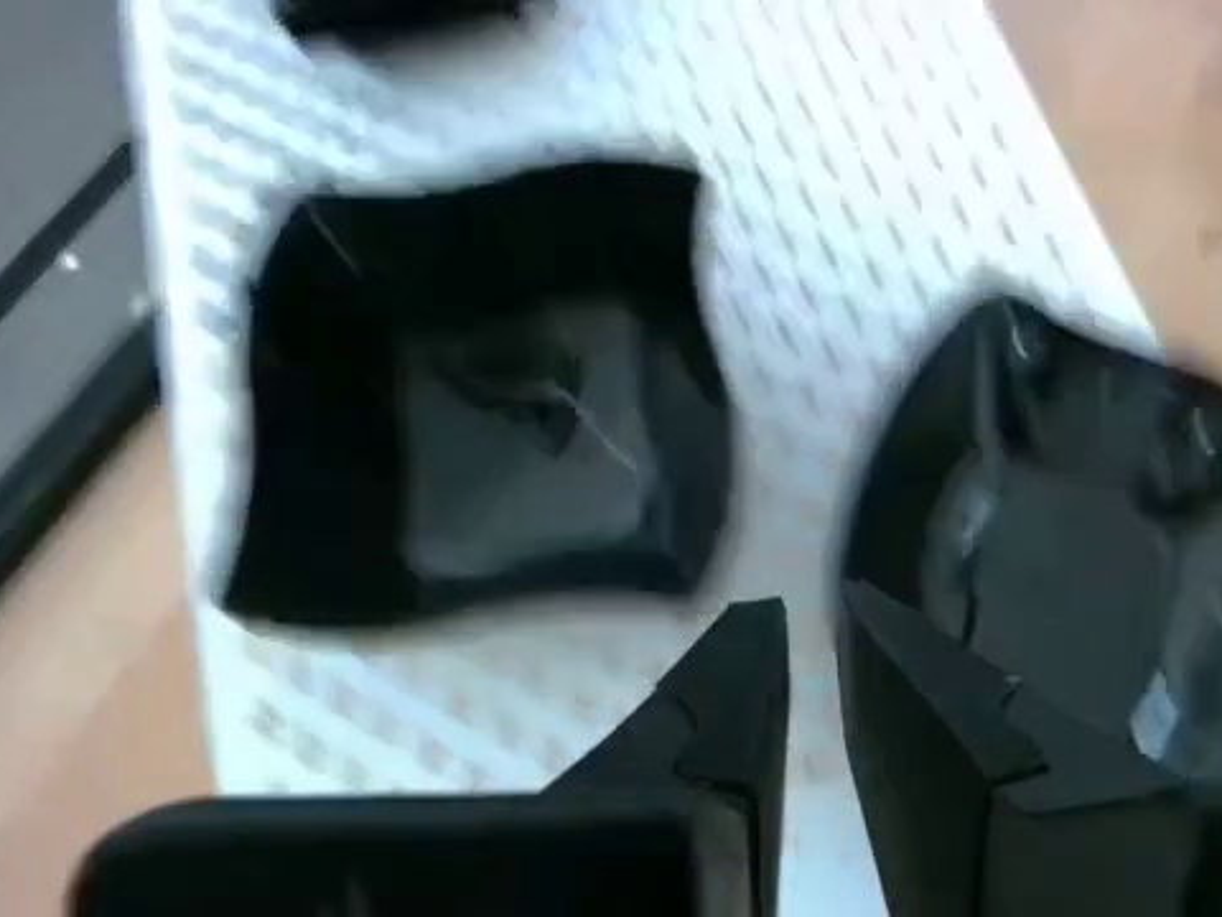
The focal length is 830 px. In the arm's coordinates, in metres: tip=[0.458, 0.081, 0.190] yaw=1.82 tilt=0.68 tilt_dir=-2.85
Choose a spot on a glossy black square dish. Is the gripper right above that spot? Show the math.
Glossy black square dish: pixel (474, 383)
Going straight down, the gripper lands at: (785, 656)
Gap right in the picture ~ -0.065 m
Gap up in the picture ~ 0.056 m
Picture right, in the arm's axes = (cos(yaw), sin(yaw)) = (cos(1.82), sin(1.82)) = (-0.247, 0.969)
Picture up, in the arm's axes = (-sin(yaw), cos(yaw)) = (-0.969, -0.247)
Move = gap right * picture right + gap up * picture up = -0.065 * (-0.247, 0.969) + 0.056 * (-0.969, -0.247) = (-0.038, -0.077) m
Goal = tip + move = (0.458, 0.081) + (-0.038, -0.077) = (0.420, 0.004) m
Distance to move = sqrt((-0.038)**2 + (-0.077)**2) = 0.086 m
Lined up (within 0.02 m)? 0.086 >= 0.02, so no
